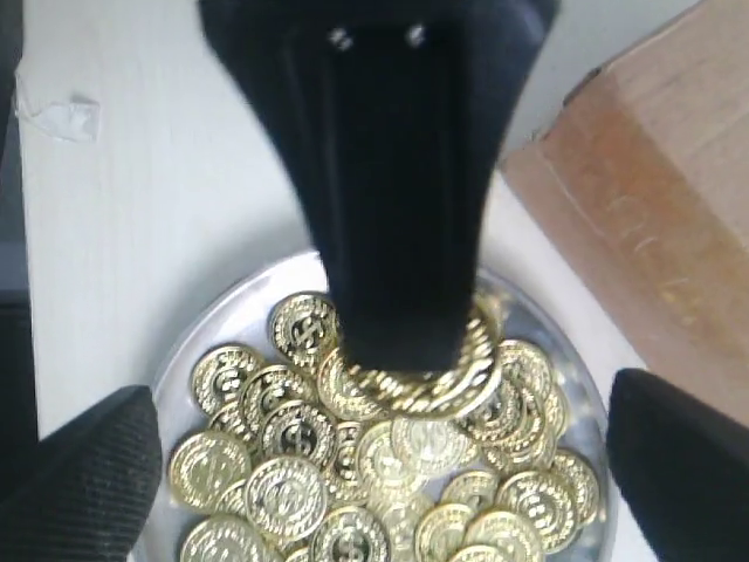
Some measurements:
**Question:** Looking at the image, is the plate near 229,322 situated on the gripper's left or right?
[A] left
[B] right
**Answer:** [A]

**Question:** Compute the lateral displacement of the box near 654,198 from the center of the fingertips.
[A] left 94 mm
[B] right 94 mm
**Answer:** [B]

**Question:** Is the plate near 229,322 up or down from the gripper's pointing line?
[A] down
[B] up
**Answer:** [A]

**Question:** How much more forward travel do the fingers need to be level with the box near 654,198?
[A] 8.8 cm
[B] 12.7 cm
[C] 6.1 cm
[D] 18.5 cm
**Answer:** [A]

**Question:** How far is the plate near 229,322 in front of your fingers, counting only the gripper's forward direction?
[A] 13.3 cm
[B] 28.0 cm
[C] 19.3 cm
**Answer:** [A]

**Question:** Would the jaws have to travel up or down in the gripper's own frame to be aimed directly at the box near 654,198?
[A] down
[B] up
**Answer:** [B]

